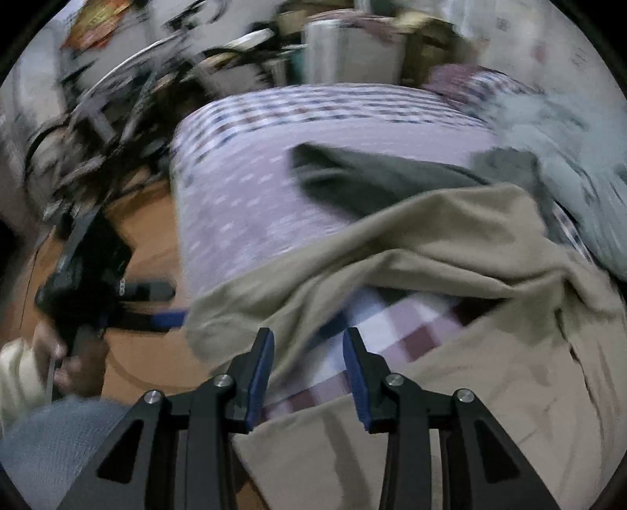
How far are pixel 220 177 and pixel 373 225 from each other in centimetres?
20.9

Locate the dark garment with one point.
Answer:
(372, 172)

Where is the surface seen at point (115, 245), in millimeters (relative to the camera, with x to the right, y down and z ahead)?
(-204, -28, 193)

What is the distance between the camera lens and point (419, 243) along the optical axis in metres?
0.164

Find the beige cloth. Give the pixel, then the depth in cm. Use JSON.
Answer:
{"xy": [431, 239], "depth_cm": 16.1}

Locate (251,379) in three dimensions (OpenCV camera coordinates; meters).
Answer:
(-0.020, 0.037, 0.077)

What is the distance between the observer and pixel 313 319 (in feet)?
0.502

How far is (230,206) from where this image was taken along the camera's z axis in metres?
0.246

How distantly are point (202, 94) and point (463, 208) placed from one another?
1.339 m

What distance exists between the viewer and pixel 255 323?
0.541ft

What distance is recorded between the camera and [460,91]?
504 millimetres

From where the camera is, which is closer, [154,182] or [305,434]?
[305,434]

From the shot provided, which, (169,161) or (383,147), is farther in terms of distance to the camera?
(169,161)

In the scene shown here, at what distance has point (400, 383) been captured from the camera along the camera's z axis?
2.80 inches

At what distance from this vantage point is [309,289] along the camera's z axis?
6.28 inches

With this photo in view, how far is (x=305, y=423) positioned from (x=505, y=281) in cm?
17.7

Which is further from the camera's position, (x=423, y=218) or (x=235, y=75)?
(x=235, y=75)

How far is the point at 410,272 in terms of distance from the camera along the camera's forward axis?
0.510 feet

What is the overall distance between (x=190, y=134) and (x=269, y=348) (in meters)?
0.454
